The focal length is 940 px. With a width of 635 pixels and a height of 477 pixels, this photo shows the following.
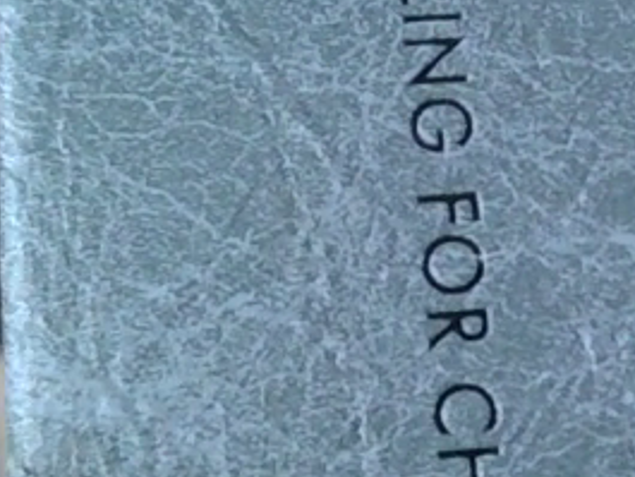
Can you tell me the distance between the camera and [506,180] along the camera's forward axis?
0.226 ft

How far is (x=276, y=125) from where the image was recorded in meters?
0.071

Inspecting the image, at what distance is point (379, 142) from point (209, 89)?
1.3 centimetres

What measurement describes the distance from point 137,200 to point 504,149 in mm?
27

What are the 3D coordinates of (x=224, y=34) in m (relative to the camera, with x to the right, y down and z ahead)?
(-0.007, -0.015, 0.073)

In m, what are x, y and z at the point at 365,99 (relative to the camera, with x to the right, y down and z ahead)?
(0.004, -0.010, 0.071)

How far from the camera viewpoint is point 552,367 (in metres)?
0.067

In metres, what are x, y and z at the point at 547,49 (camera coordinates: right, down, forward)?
(0.017, -0.014, 0.069)

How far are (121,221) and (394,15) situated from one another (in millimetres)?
25

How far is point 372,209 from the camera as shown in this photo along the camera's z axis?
0.070 meters

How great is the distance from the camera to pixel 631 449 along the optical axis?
2.60 inches

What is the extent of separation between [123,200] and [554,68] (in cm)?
3.3

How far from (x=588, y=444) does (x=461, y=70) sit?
2.9 cm

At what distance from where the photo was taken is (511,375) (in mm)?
68

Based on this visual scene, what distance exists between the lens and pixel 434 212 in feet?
0.227

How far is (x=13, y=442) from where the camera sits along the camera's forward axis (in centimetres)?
7.1

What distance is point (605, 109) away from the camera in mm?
68
